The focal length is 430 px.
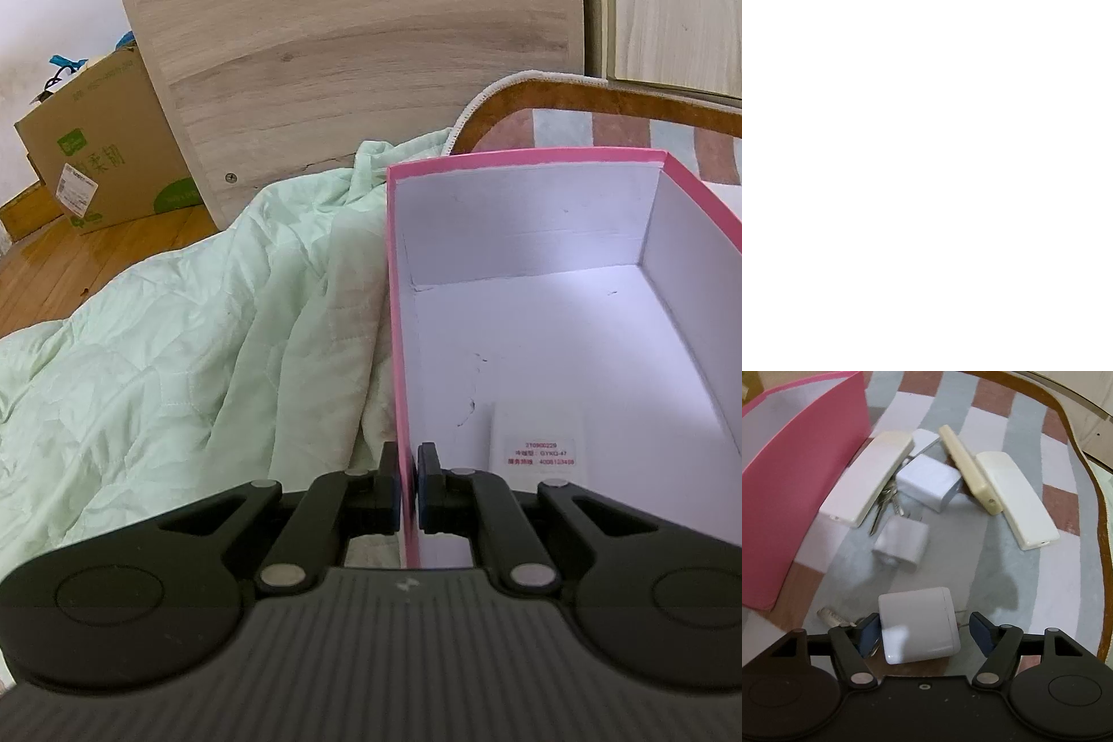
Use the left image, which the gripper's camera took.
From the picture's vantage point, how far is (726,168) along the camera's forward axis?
31.5cm

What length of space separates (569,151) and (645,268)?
12.7 cm

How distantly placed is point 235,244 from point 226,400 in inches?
5.89

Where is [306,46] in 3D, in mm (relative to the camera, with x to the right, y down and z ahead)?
(-68, -303, 312)

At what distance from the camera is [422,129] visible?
1.256 ft

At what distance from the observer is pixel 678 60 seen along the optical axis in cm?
25.0

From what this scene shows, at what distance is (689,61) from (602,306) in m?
0.30

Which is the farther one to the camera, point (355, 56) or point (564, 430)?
point (355, 56)

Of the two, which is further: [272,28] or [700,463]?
[272,28]

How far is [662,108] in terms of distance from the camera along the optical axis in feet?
0.99

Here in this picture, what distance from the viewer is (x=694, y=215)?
202 millimetres

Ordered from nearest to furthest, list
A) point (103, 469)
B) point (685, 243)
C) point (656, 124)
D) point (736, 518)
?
point (736, 518) < point (685, 243) < point (103, 469) < point (656, 124)

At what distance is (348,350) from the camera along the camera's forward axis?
0.29 meters

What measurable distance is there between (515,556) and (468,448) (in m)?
0.18

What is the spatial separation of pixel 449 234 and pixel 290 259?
14.5cm

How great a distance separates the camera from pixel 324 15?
28.7cm

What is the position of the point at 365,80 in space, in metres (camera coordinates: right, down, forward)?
(-0.010, -0.278, 0.342)

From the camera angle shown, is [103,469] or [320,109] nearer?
[103,469]

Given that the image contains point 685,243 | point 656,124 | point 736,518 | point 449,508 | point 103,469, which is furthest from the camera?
point 656,124

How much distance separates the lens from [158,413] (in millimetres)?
286

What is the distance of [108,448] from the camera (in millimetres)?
273

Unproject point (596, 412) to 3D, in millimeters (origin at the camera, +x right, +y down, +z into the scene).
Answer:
(134, 26, 231)

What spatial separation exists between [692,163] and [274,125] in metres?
0.45
